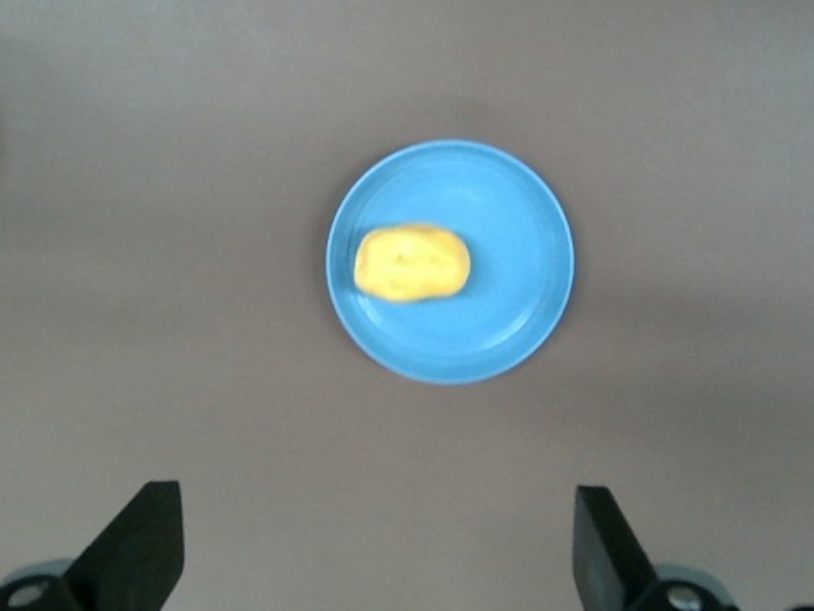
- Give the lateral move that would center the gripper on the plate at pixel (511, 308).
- Right: 8.4 cm
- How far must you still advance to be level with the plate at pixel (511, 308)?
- About 39.7 cm
